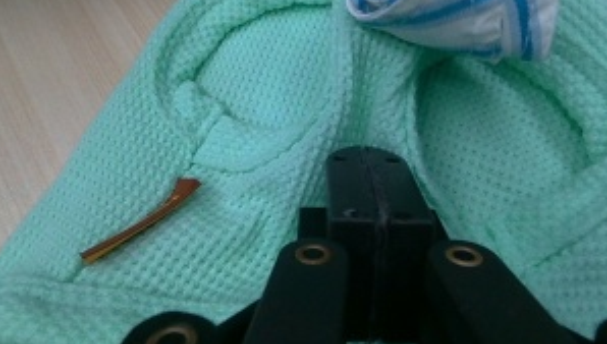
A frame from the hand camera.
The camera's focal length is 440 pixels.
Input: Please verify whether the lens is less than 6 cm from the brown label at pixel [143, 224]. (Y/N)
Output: N
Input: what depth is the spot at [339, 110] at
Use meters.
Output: Approximately 0.100 m.
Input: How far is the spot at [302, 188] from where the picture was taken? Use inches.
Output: The depth is 3.8 in.
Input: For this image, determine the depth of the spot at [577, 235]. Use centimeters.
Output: Approximately 8.4 cm.
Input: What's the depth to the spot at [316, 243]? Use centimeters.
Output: Somewhere near 7.1 cm.
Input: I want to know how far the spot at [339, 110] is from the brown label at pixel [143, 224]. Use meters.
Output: Roughly 0.049 m in a straight line.
